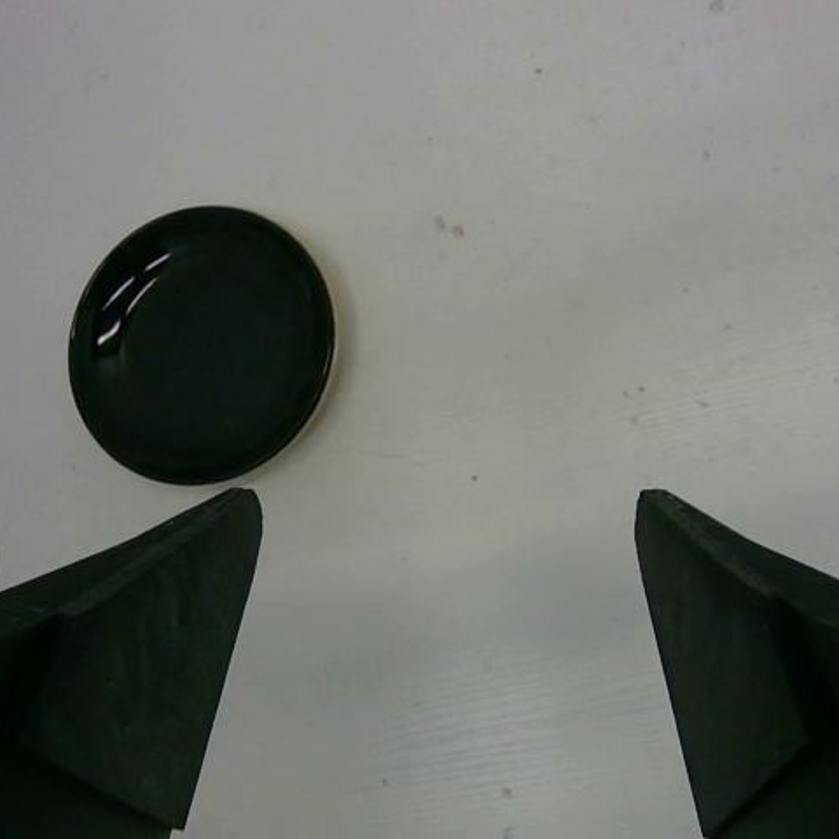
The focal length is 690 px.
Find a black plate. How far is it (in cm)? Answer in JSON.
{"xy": [205, 322], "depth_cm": 37.3}
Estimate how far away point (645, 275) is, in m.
0.344
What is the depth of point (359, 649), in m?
0.349
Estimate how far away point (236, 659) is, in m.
0.359
